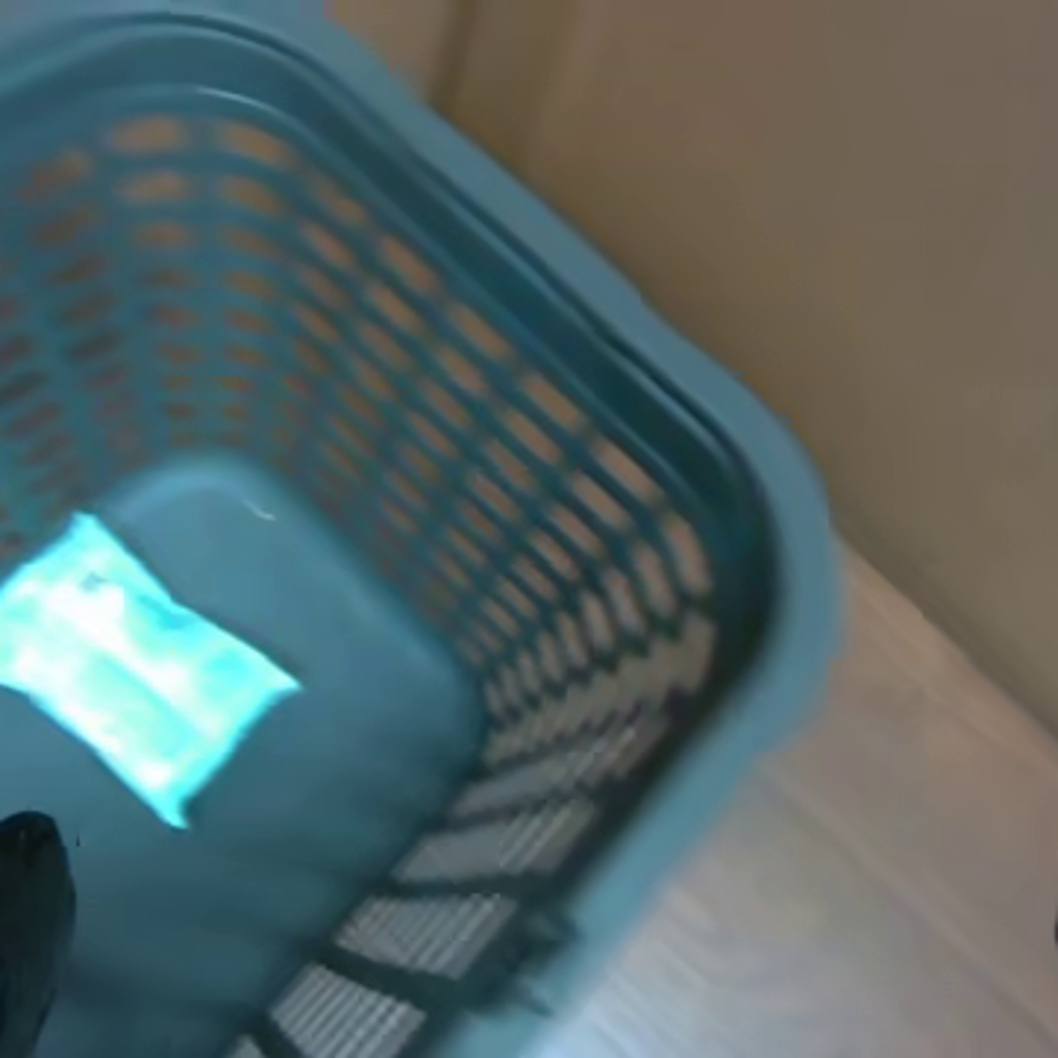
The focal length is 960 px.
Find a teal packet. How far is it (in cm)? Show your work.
Pixel: (130, 671)
Opposite edges: (7, 579), (226, 756)
Size in pixels = √((226 − 7)² + (756 − 579)²) = 282 px
True size ≈ 13.0 cm
Depth = focal length × true size ÷ size in pixels = 960 × 13.0 ÷ 282 = 44.3 cm
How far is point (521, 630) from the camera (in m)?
0.42
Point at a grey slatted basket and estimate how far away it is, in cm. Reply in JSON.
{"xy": [107, 265], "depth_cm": 34.5}
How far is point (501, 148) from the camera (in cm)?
63.5
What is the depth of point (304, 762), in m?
0.46
